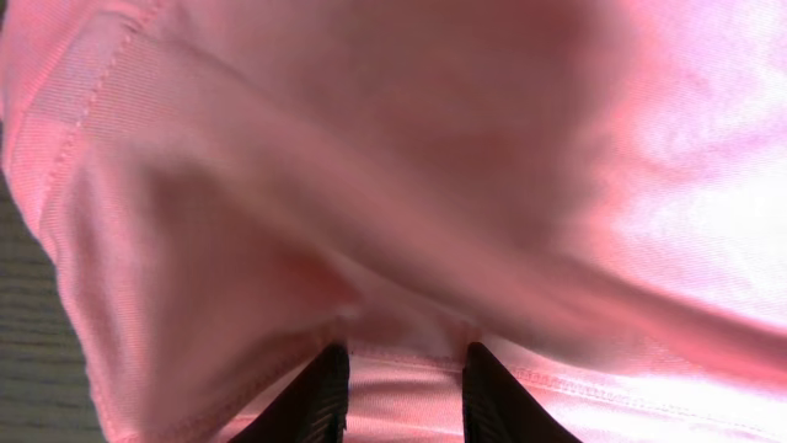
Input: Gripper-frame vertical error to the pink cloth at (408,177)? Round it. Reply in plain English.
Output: The TCP, moving up or down in the gripper's frame to center on the pink cloth at (408,177), needs to go 0.04 meters up.
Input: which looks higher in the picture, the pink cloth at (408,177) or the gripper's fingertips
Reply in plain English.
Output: The pink cloth at (408,177) is higher in the picture.
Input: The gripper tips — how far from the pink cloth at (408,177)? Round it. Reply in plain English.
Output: From the fingertips, the distance to the pink cloth at (408,177) comes to 0.04 meters.
